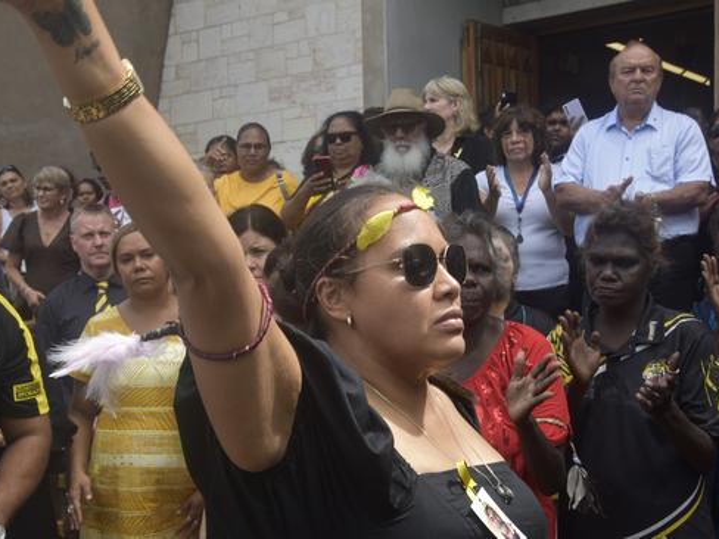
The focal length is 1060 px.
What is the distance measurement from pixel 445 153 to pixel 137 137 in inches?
216

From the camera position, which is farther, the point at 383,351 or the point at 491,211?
the point at 491,211

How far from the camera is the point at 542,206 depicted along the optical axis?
6.67 m

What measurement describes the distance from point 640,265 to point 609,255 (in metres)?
0.14

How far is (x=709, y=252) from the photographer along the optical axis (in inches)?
252

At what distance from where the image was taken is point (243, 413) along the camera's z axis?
175 centimetres

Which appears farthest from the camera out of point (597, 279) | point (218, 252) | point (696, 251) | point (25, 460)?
point (696, 251)

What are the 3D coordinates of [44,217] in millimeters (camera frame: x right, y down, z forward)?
(-2489, -414, 8337)

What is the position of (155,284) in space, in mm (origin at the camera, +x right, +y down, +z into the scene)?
(-897, 68, 4644)

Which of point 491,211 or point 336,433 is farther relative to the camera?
point 491,211

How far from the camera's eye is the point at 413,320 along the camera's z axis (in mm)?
2280

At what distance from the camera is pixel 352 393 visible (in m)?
1.92

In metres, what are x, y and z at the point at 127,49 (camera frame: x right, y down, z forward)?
(-2.82, -2.68, 12.85)

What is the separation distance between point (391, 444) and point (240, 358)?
41cm

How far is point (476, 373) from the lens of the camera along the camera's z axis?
13.0 feet

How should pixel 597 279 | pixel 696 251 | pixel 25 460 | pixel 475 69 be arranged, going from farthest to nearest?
pixel 475 69 → pixel 696 251 → pixel 597 279 → pixel 25 460

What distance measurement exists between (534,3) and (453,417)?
10.2 metres

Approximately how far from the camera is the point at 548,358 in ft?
11.5

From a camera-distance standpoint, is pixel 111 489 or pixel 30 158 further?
pixel 30 158

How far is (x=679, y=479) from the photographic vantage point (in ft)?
13.8

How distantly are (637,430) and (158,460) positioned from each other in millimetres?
1912

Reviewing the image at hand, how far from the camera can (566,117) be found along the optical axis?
8049 mm

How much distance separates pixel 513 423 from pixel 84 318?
112 inches
